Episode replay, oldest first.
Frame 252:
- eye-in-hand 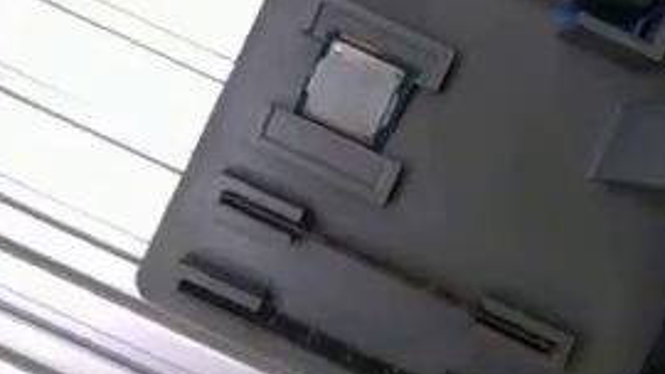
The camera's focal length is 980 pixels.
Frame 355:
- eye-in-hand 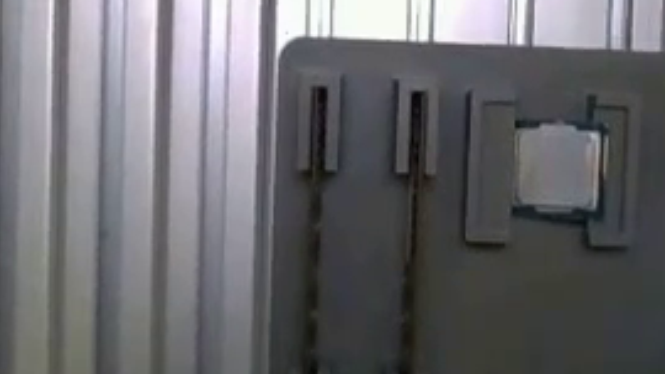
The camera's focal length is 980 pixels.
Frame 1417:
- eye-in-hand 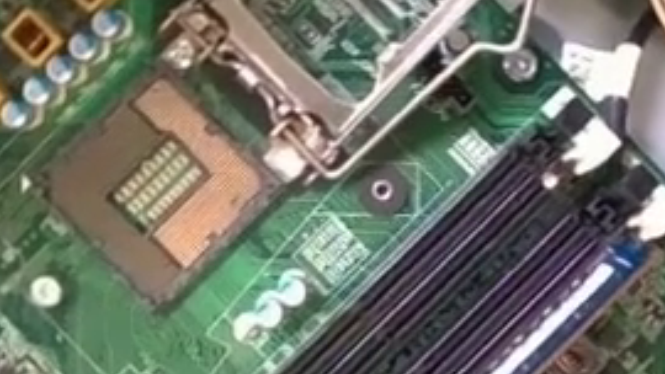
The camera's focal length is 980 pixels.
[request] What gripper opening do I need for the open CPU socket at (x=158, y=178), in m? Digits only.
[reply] 0.040
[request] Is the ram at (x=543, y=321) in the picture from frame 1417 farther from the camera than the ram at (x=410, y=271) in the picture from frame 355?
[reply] No
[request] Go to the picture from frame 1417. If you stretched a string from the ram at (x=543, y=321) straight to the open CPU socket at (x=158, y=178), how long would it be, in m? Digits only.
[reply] 0.094
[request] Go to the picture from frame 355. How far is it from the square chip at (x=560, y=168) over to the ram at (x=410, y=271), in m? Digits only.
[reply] 0.069
